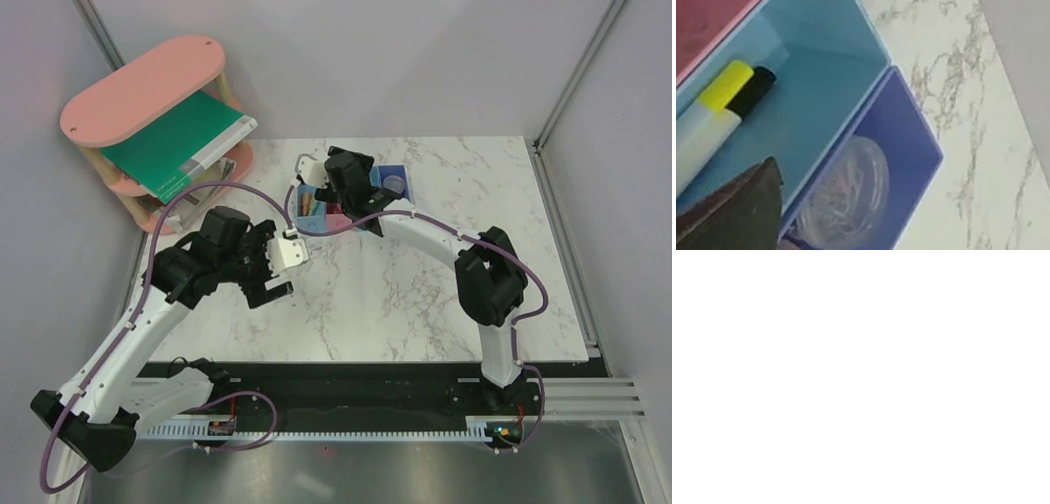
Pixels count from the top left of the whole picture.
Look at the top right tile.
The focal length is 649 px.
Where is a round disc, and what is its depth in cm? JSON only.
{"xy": [844, 196], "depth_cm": 34.0}
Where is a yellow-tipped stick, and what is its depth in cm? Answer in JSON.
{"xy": [706, 115], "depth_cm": 30.0}
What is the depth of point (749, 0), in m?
0.250
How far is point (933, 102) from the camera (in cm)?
47.8
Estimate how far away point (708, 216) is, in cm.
10.7
